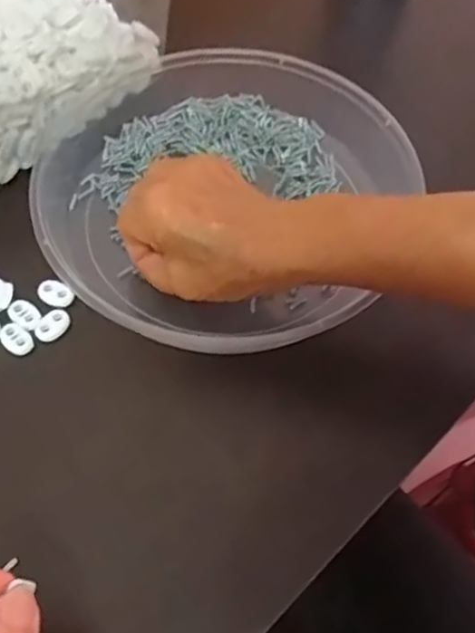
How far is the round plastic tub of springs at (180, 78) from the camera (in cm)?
40.9
